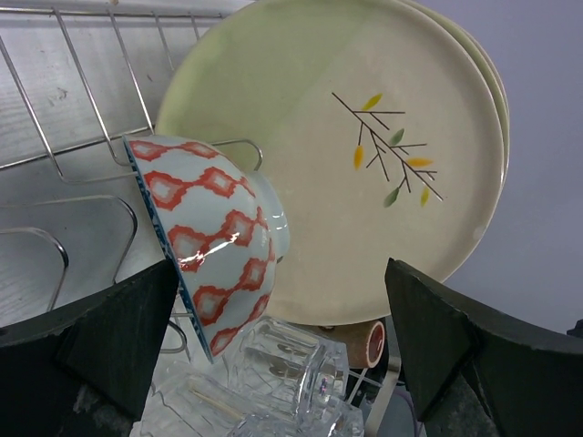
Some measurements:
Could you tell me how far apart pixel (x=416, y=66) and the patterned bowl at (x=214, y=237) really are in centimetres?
14.2 cm
